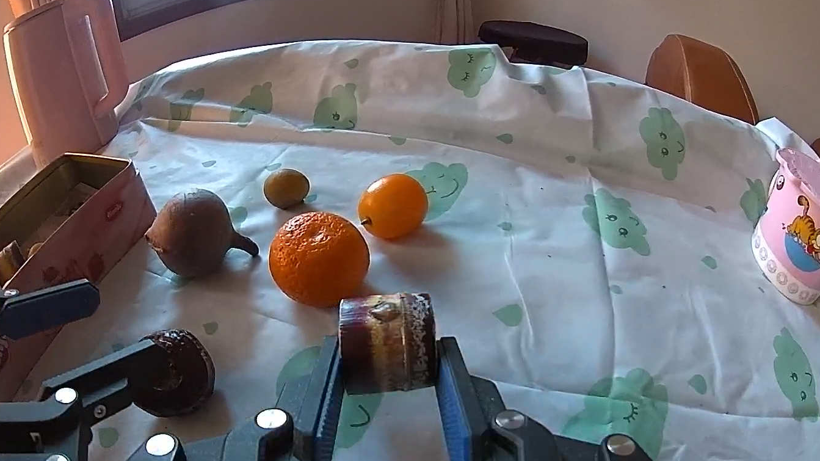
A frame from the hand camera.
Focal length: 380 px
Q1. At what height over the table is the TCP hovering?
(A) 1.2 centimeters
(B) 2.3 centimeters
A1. (B) 2.3 centimeters

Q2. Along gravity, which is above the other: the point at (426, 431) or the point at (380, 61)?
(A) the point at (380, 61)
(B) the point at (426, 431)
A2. (A) the point at (380, 61)

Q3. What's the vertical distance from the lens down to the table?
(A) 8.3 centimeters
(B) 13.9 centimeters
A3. (B) 13.9 centimeters

